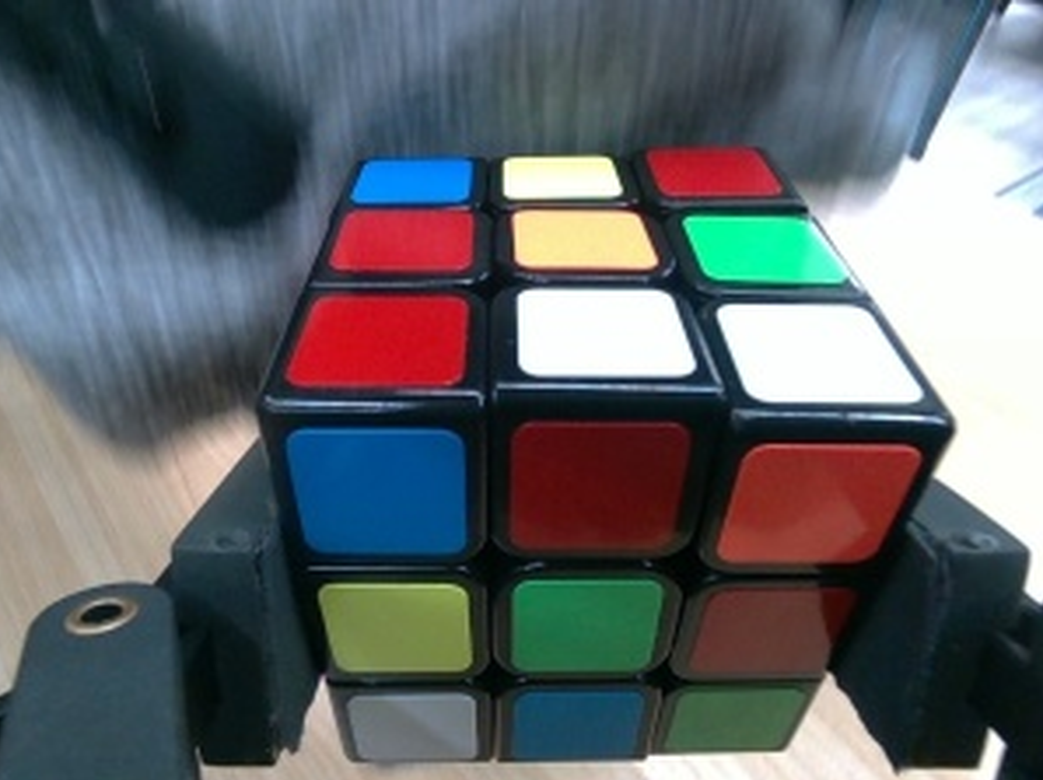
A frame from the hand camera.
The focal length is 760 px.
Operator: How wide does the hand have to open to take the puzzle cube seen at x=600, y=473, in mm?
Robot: 58
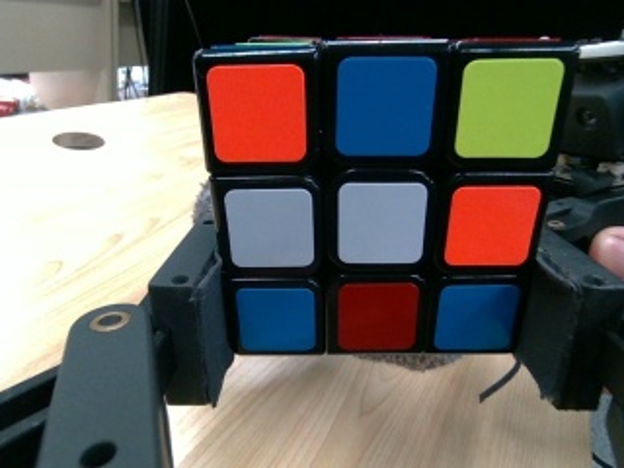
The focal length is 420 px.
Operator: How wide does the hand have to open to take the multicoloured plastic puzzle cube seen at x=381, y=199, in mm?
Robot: 61
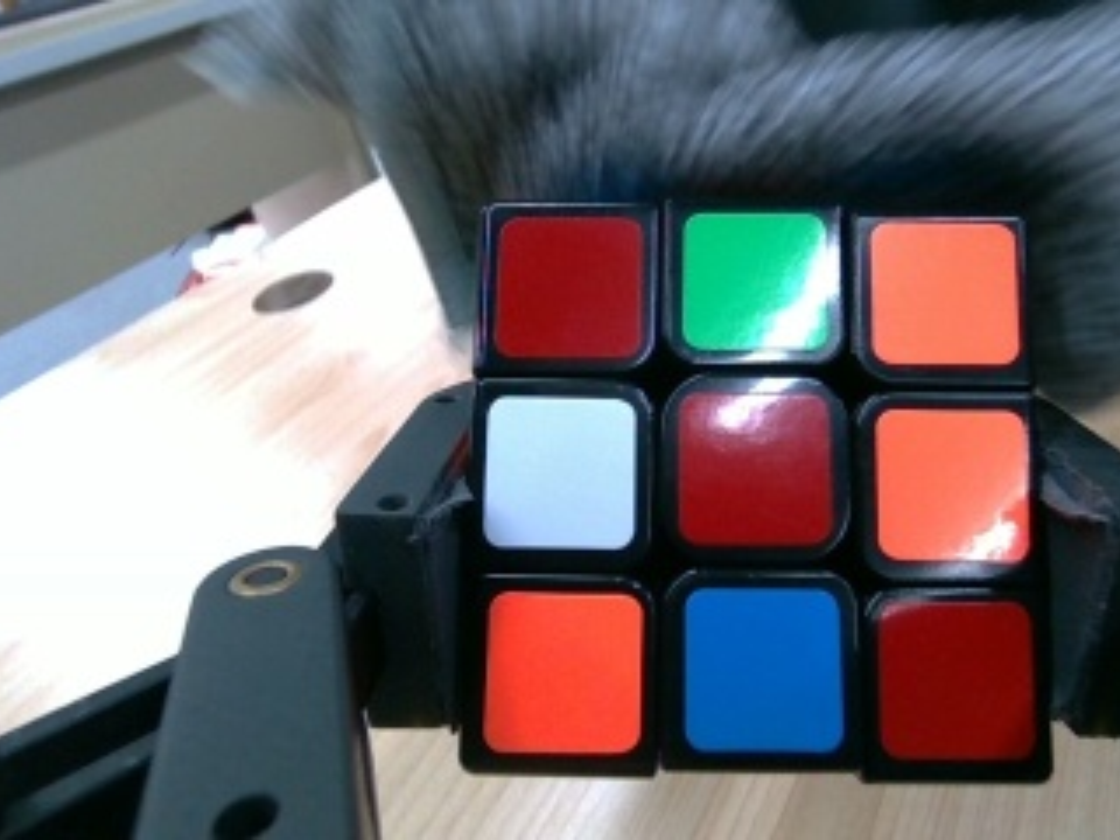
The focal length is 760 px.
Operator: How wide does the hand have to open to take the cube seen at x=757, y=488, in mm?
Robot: 20
